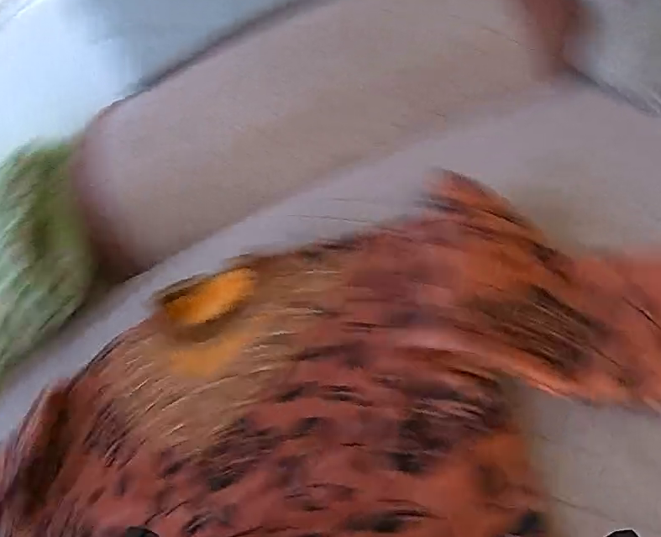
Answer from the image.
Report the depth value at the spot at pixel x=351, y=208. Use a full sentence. By my estimate, the spot at pixel x=351, y=208 is 21.3 in from the camera.
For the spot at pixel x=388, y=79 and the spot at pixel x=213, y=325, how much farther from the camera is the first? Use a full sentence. The spot at pixel x=388, y=79 is farther from the camera than the spot at pixel x=213, y=325 by 6.7 in.
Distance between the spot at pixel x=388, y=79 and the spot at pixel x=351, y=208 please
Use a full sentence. The vector from the spot at pixel x=388, y=79 to the spot at pixel x=351, y=208 has a length of 8.8 in.
